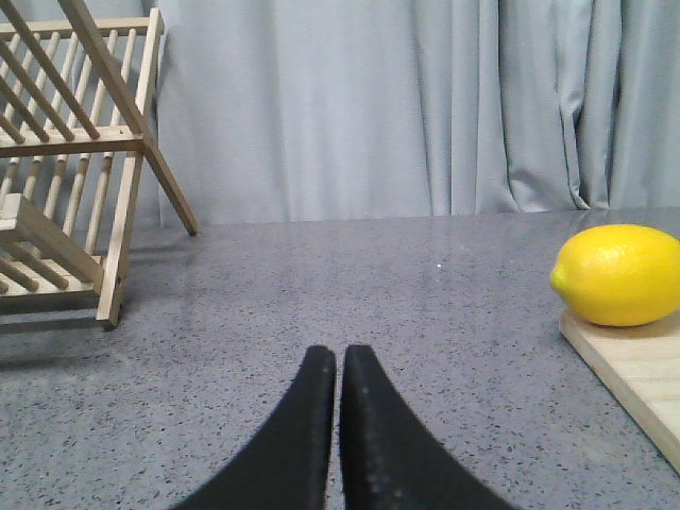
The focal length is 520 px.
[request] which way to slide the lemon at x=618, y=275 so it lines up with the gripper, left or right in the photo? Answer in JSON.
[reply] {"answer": "left"}
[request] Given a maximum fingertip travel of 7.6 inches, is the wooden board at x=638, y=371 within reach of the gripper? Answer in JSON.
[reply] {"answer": false}
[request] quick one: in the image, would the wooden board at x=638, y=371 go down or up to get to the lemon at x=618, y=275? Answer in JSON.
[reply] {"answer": "up"}
